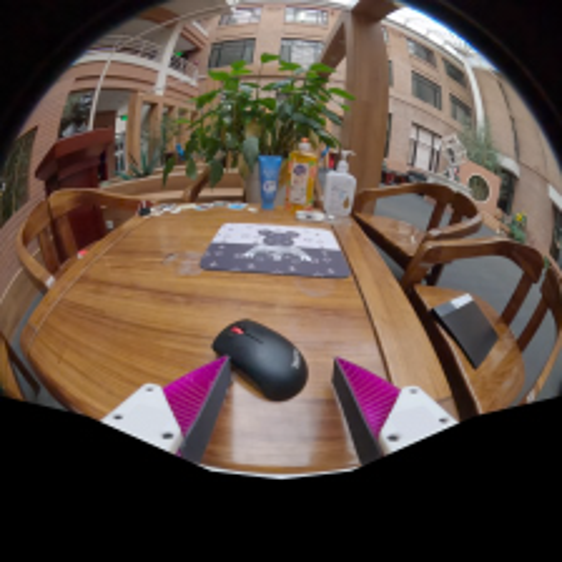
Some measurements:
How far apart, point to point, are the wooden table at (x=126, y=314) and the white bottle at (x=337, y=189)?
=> 58.5cm
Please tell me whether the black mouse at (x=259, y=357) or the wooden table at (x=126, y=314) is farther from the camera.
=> the wooden table
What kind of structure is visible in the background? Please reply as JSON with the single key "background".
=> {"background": "brick building with windows"}
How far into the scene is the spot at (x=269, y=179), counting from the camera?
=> 58.1cm
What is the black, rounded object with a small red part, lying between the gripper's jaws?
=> A computer mouse
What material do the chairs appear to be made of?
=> The chairs appear to be made of wood.
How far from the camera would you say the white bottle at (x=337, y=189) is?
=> 57.5cm
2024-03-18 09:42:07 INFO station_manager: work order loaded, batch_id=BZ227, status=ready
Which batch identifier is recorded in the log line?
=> The batch identifier recorded in the log line is BZ227.
